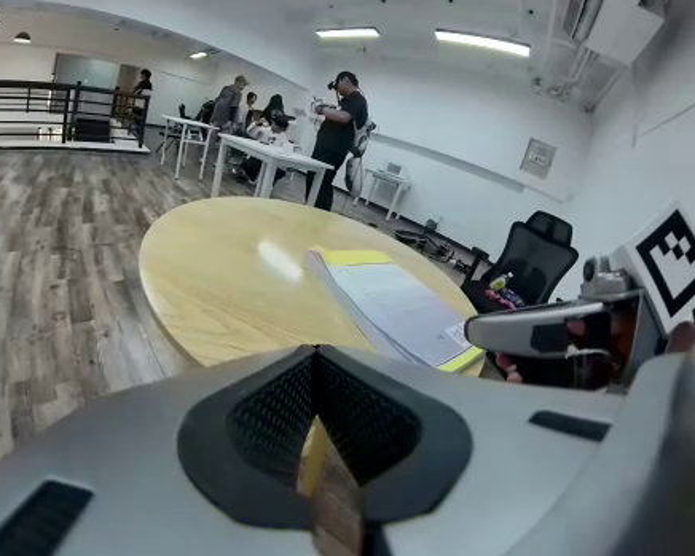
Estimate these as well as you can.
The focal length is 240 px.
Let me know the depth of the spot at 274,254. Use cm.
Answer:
approx. 36 centimetres
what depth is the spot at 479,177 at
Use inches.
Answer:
approx. 146 inches
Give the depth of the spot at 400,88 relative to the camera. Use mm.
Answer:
approx. 3719 millimetres
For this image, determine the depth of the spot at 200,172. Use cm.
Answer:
approx. 288 centimetres
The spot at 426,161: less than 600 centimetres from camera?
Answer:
yes
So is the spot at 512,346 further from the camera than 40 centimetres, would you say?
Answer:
no
